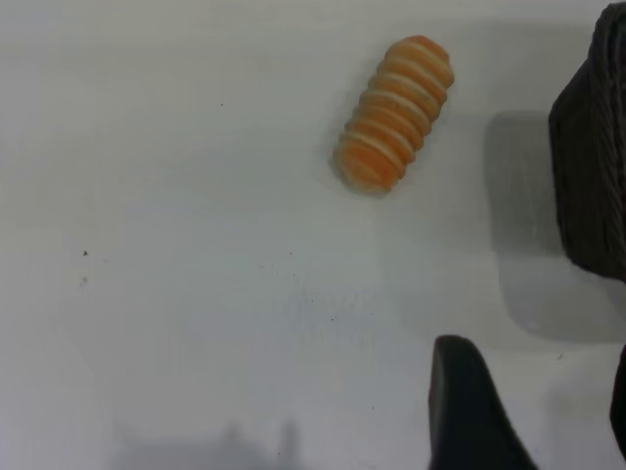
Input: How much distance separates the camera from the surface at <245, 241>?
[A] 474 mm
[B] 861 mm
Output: [A] 474 mm
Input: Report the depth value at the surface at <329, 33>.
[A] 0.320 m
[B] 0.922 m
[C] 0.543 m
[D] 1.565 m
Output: [C] 0.543 m
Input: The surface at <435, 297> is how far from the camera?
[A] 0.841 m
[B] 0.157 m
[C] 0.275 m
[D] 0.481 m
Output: [D] 0.481 m
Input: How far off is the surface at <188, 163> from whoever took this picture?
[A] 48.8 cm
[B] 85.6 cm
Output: [A] 48.8 cm
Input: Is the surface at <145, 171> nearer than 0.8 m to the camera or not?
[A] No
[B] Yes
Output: [B] Yes
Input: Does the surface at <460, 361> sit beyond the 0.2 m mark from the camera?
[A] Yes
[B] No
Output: [B] No
